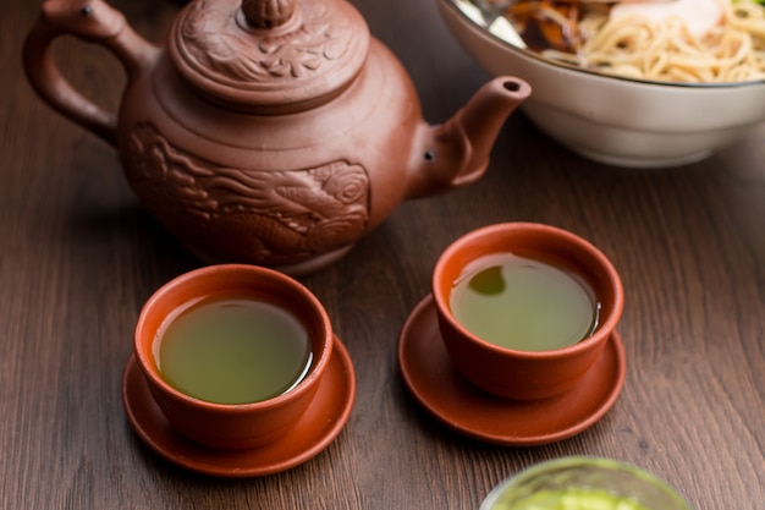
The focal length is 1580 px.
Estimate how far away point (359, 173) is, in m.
0.630
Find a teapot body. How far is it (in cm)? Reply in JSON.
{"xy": [269, 166], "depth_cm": 61.6}
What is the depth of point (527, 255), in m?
0.638
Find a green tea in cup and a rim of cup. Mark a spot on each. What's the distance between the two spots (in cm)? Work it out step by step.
Green tea in cup: at (232, 350), depth ≈ 59.5 cm
Rim of cup: at (224, 291), depth ≈ 61.2 cm
Offset across the image ≈ 2.2 cm
Depth offset = 61.2 - 59.5 = 1.7 cm
Distance = √(offset across the image² + depth offset²) = √(2.2² + 1.7²) = 2.8 cm
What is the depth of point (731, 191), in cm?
72.8
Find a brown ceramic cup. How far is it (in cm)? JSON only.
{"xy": [232, 416], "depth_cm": 56.3}
